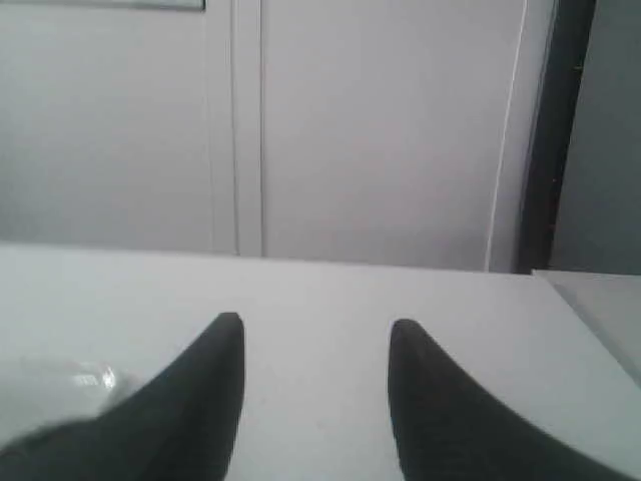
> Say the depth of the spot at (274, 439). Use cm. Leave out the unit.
42.3
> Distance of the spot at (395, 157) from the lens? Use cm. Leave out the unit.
101.4
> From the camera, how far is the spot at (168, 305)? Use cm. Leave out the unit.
66.1
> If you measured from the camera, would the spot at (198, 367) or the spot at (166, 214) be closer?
spot at (198, 367)
